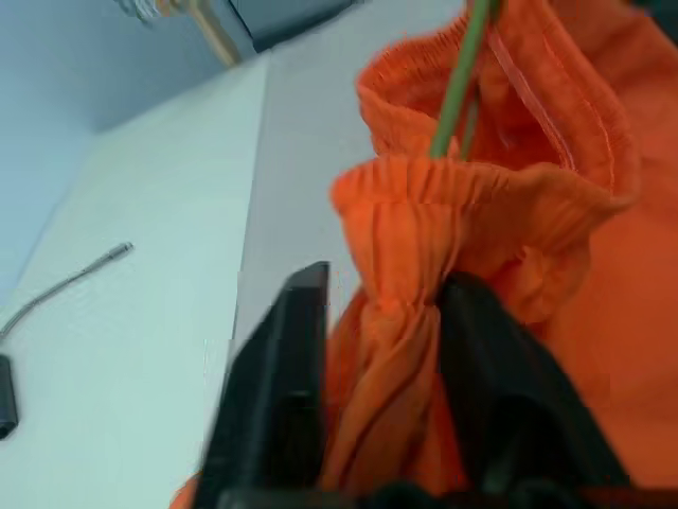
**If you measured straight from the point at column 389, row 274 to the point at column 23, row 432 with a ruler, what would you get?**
The distance is about 45.8 cm.

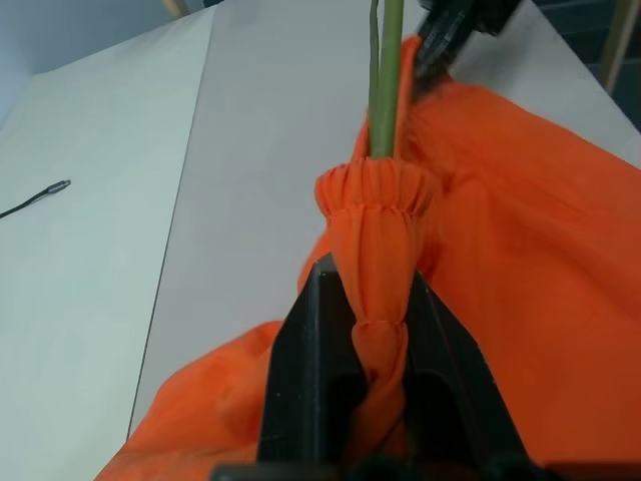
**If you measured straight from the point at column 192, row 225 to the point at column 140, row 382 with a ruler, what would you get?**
The distance is about 13.6 cm.

